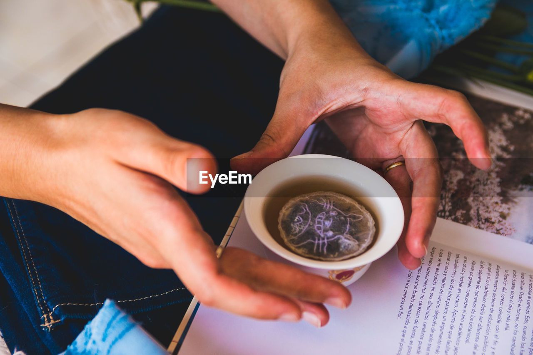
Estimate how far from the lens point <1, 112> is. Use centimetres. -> Close to 26.5 centimetres.
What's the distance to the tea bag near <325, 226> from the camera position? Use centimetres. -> Maybe 26.9 centimetres.
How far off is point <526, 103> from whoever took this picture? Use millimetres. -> Its depth is about 377 millimetres.
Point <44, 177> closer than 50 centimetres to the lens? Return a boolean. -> True
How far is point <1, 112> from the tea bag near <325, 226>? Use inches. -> Approximately 7.8 inches.
